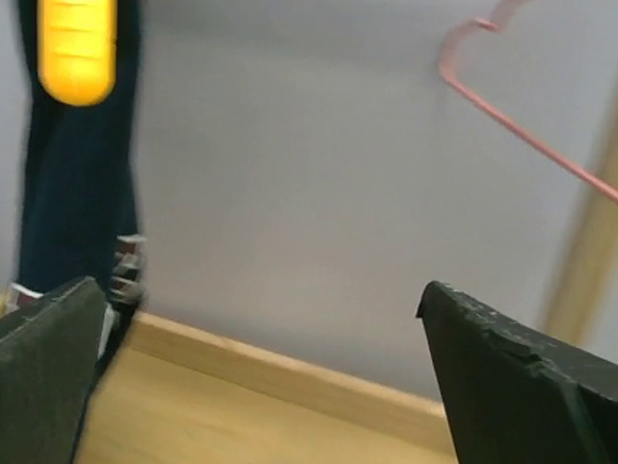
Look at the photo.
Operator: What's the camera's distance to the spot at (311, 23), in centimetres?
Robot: 42.2cm
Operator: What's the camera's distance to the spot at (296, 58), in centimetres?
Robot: 43.9cm
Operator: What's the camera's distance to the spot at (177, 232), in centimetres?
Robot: 56.2cm
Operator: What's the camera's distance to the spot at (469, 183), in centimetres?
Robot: 45.2cm
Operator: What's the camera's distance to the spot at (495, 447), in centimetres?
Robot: 11.0cm
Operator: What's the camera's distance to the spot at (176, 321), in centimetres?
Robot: 62.5cm
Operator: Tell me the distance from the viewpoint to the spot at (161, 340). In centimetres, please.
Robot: 60.9cm
